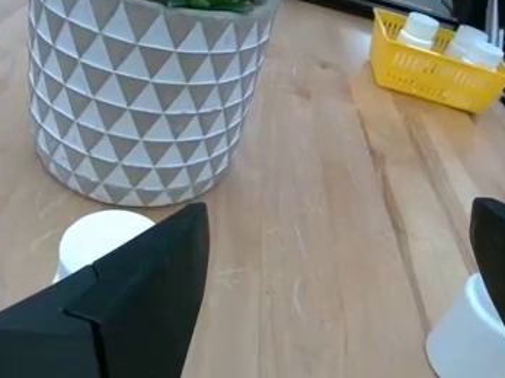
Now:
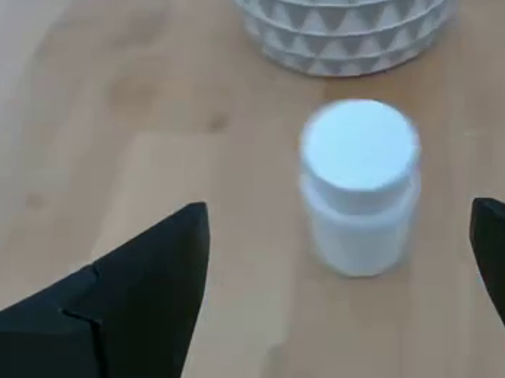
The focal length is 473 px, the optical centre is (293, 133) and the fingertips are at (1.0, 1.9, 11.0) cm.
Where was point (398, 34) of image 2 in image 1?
[180, 173]
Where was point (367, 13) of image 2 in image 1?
[155, 150]
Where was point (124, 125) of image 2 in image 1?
out of view
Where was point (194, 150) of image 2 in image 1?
out of view
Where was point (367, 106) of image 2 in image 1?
[131, 216]
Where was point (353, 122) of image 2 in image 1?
[113, 225]
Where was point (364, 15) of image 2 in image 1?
[152, 150]
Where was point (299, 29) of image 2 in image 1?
[88, 152]
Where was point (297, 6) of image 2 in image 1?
[91, 130]
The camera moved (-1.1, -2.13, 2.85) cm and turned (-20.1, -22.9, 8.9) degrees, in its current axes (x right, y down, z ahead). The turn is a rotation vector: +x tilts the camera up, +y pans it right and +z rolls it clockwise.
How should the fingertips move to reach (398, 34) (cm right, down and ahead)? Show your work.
Match in image 1: (180, 173)
Lens distortion: small
With the camera's turn undone = (180, 173) rotated by (20.1, 22.9, -8.9) degrees = (367, 5)
Shift in x = 367 - 398 = -31 px
Pixels from centre = 367 - 293 = 74 px
Depth = (focal length × move right - pixels from centre × move ahead) / shift = (473 × (-1.1) - 74 × 2.85) / (-31) = (-520.3 - 210.9) / (-31) = -731.2 / (-31) = 23.6 cm
Right of the camera = (x - centre x) × depth / focal length = (398 - 293) × 23.6 / 473 = 5.2 cm
Down from the camera = (y - centre y) × depth / focal length = (34 - 133) × 23.6 / 473 = -4.9 cm
Offset = (right, down, depth) - fingertips = (5.2, -4.9, 23.6) - (1.0, 1.9, 11.0) = (4.2, -6.8, 12.6) cm
Would closing now pinch that exact spot? no
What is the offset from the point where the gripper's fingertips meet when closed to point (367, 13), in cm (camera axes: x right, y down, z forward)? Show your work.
Match in image 1: (155, 150)
Lens distortion: small
With the camera's turn undone = (155, 150) rotated by (20.1, 22.9, -8.9) degrees = (338, -13)
Shift in x = 338 - 367 = -29 px
Pixels from centre = 338 - 293 = 45 px
Depth = (focal length × move right - pixels from centre × move ahead) / shift = (473 × (-1.1) - 45 × 2.85) / (-29) = (-520.3 - 128.25) / (-29) = -648.55 / (-29) = 22.4 cm
Right of the camera = (x - centre x) × depth / focal length = (367 - 293) × 22.4 / 473 = 3.5 cm
Down from the camera = (y - centre y) × depth / focal length = (13 - 133) × 22.4 / 473 = -5.7 cm
Offset = (right, down, depth) - fingertips = (3.5, -5.7, 22.4) - (1.0, 1.9, 11.0) = (2.5, -7.6, 11.4) cm
Would closing now pinch that exact spot? no
